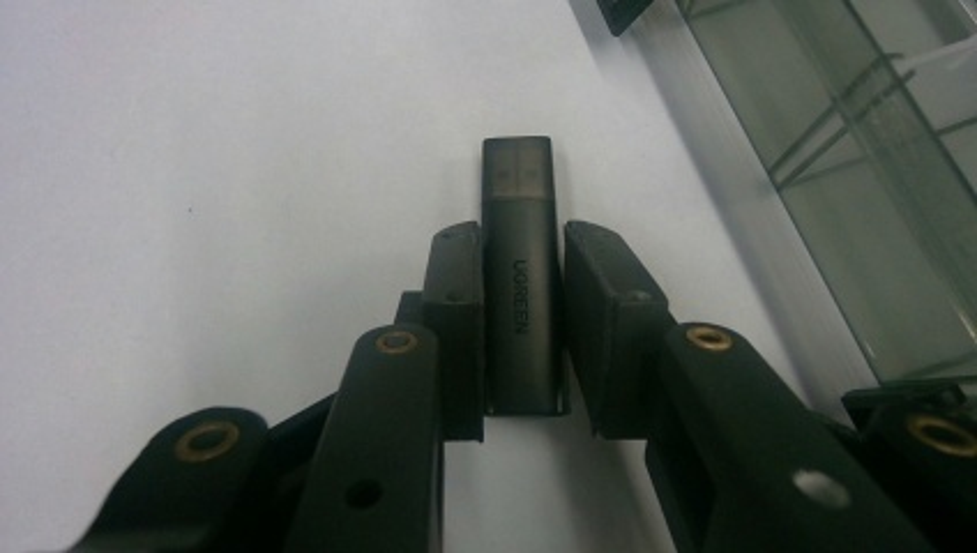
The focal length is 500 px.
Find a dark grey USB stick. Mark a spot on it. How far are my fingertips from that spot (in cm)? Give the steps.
Where the fingertips would meet: at (527, 305), depth: about 11.2 cm
Dark grey USB stick: at (521, 197), depth: about 9.9 cm
Ahead = object depth - fingertip depth = 9.9 - 11.2 = -1.3 cm
Right of the fingertips: about -0.2 cm
Down from the fingertips: about -2.2 cm
Total distance = sqrt(ahead^2 + right^2 + down^2) = sqrt((-1.3)^2 + (-0.2)^2 + (-2.2)^2) = 2.6 cm
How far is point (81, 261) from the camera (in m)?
0.123
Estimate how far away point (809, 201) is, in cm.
10.0
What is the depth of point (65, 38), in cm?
14.1
